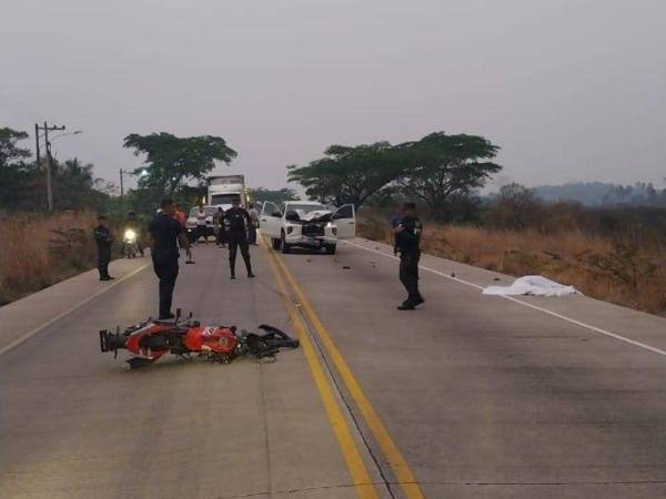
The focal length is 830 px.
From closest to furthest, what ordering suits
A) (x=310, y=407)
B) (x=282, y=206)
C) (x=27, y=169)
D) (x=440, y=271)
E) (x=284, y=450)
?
(x=284, y=450) < (x=310, y=407) < (x=440, y=271) < (x=282, y=206) < (x=27, y=169)

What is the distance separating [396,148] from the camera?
64938mm

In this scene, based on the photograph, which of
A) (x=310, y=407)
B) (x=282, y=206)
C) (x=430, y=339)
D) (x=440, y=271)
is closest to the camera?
(x=310, y=407)

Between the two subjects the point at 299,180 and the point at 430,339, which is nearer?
the point at 430,339

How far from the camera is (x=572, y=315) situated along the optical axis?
13.6 metres

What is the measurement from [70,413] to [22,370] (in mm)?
2321

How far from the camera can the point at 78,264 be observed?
24672 millimetres

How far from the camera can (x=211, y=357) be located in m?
9.18

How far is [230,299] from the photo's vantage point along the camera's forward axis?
49.9ft

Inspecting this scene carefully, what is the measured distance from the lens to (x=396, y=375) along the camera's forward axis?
338 inches

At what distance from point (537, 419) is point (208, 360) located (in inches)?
154

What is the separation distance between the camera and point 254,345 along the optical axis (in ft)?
31.0

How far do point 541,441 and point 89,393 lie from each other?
14.2 feet

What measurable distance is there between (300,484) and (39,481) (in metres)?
1.74

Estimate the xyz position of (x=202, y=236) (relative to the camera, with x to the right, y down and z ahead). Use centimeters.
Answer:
(-603, -59, 3834)

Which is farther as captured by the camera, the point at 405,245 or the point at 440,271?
the point at 440,271

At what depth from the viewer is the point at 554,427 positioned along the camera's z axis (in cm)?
661

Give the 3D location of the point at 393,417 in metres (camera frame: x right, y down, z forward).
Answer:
(0.50, 1.39, 6.88)

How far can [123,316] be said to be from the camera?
1348 centimetres

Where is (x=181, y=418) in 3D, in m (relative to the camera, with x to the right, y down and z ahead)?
(-1.27, 1.42, 6.95)

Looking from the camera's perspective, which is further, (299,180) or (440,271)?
(299,180)

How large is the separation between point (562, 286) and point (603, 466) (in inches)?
466

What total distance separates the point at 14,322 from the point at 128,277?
7.51 metres
